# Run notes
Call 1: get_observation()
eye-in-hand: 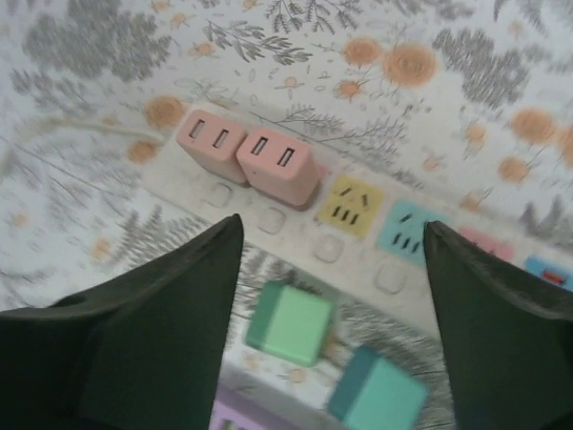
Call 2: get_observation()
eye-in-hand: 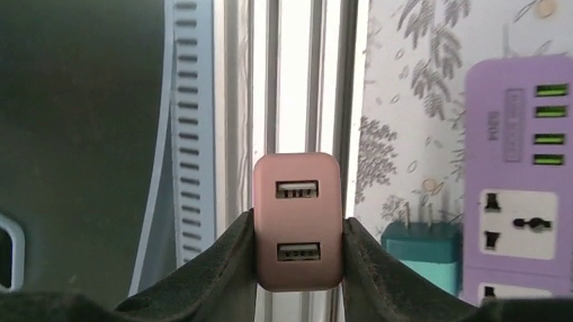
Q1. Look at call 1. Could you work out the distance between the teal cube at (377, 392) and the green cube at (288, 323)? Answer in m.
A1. That's roughly 0.063m.

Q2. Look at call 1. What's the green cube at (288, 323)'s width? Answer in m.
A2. Looks like 0.046m.

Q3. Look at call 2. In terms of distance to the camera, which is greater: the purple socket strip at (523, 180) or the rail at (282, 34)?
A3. The farther one is the rail.

